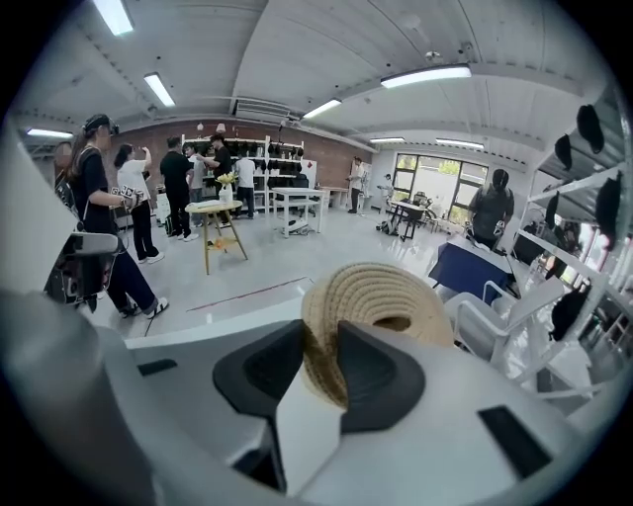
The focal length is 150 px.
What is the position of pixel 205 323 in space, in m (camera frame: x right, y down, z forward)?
(-0.895, 0.577, 0.920)

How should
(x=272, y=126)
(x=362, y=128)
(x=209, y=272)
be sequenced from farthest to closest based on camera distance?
(x=362, y=128), (x=272, y=126), (x=209, y=272)

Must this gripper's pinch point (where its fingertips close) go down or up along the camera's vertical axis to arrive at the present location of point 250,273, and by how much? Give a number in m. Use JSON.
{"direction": "down", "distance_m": 0.210}

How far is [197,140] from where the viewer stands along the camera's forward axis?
2318mm

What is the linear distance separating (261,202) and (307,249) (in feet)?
8.122

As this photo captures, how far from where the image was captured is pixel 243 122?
2.921 m

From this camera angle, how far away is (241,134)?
3.012 m

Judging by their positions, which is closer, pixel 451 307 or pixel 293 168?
pixel 451 307

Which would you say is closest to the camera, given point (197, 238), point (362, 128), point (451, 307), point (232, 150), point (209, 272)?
point (451, 307)

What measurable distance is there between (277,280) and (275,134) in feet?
13.642

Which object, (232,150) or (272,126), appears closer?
(232,150)

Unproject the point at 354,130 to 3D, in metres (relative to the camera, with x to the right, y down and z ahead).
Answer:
(1.145, -3.992, 4.171)

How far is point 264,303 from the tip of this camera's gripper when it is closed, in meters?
1.272

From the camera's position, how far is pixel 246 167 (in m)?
2.942

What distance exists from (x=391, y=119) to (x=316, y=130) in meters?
2.210

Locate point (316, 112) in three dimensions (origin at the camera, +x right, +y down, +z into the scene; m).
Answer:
(-0.100, -3.076, 2.633)

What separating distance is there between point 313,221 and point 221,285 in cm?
252.5

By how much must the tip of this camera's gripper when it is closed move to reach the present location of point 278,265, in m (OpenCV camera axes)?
(-0.498, 0.137, 1.643)

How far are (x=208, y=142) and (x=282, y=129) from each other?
6.827 ft

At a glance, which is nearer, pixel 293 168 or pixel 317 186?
pixel 293 168

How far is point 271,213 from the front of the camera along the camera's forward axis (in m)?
3.782

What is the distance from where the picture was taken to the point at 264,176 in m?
3.527

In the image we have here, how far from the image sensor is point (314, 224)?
3273 mm

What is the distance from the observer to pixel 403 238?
2995 millimetres

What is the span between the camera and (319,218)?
2.769 m

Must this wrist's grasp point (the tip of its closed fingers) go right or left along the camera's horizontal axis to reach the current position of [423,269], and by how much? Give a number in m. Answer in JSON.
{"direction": "right", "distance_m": 1.561}

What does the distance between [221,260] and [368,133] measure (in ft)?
17.376
